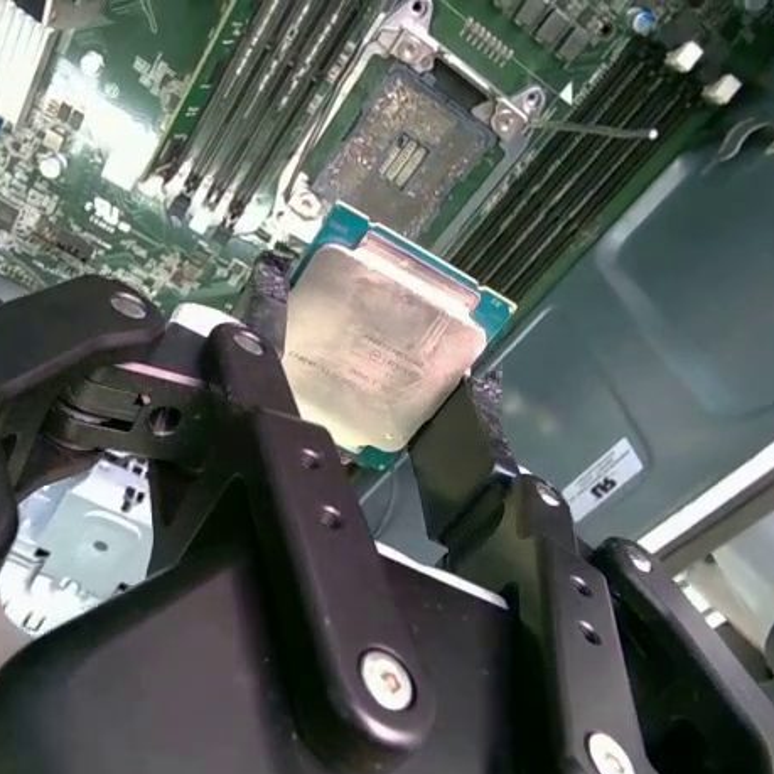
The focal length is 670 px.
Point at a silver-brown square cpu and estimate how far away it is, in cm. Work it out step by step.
Location: (383, 346)
Opposite edges: (289, 293), (450, 390)
Size in pixels = √((450 - 289)² + (390 - 293)²) = 188 px
True size ≈ 4.2 cm
Distance = focal length · true size / size in pixels = 670 · 4.2 / 188 = 15.0 cm
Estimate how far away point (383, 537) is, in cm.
33.2
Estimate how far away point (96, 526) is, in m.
0.283
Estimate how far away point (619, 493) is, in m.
0.214
